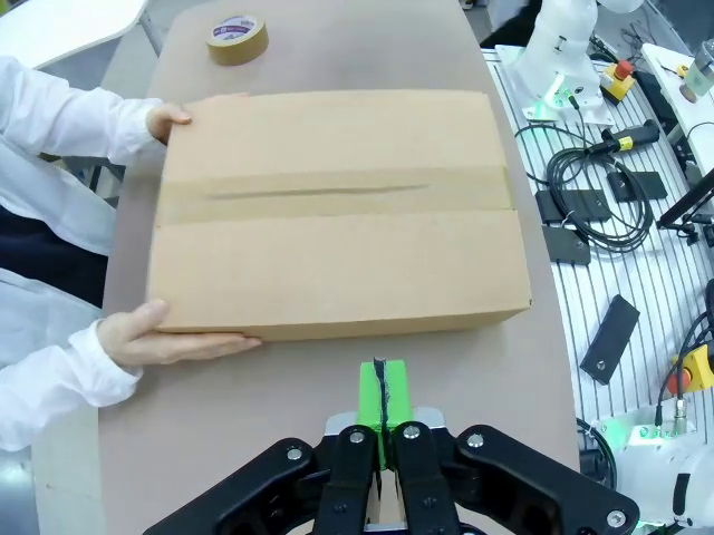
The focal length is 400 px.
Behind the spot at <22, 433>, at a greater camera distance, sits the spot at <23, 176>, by 0.10 metres.
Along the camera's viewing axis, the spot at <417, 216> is 0.38 metres out.
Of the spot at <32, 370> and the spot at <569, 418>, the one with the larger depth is the spot at <569, 418>.
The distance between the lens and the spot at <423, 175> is 0.39 metres.
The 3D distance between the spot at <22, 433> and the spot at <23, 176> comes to 0.35 metres.
